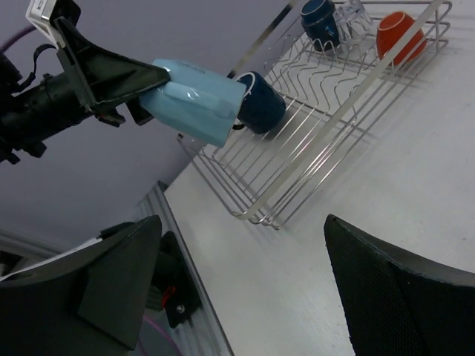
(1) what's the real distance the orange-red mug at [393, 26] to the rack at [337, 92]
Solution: 14.2 centimetres.
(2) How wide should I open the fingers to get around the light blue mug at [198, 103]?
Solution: 8.8 centimetres.
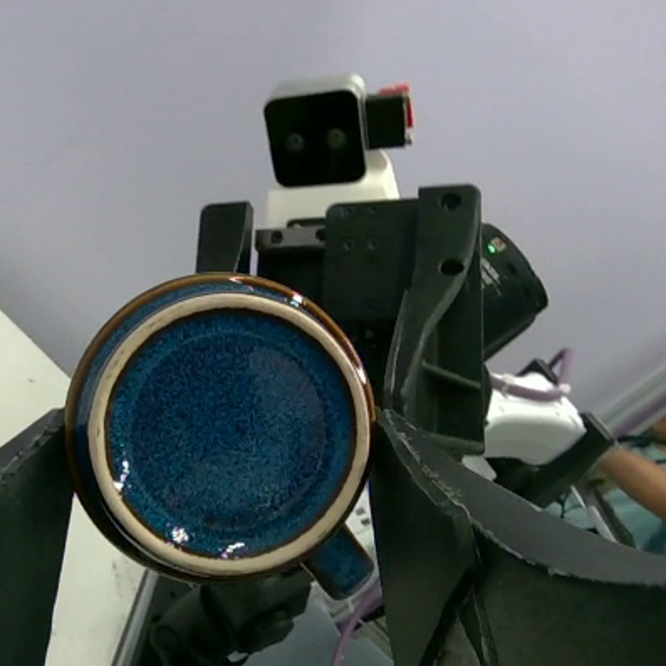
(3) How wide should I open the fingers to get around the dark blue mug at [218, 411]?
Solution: 6.1 centimetres.
